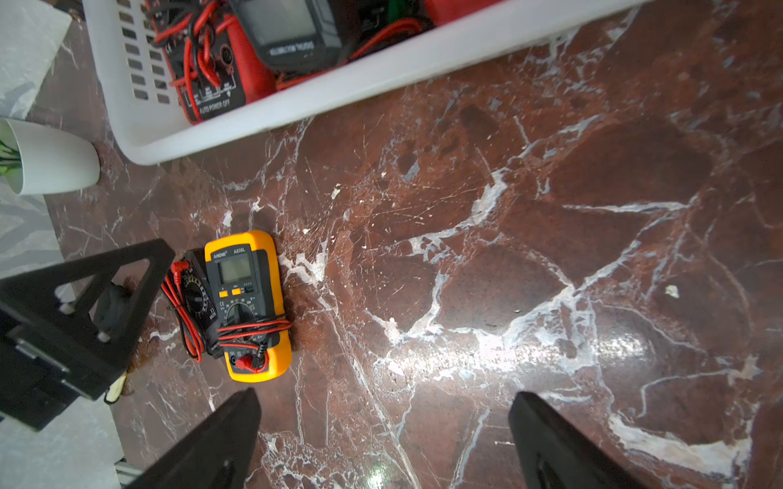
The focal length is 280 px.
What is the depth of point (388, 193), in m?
0.232
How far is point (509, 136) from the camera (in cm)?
18.7
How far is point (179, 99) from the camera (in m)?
0.232
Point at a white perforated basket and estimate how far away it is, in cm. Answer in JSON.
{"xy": [471, 33], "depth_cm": 9.4}
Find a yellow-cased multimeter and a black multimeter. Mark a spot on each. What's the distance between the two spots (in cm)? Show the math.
Yellow-cased multimeter: pixel (243, 272), depth ≈ 27.9 cm
Black multimeter: pixel (303, 34), depth ≈ 13.5 cm
Offset in the image plane ≈ 15.9 cm
Depth offset = 27.9 - 13.5 = 14.4 cm
Total distance = √(offset in the image plane² + depth offset²) = √(15.9² + 14.4²) = 21.5 cm
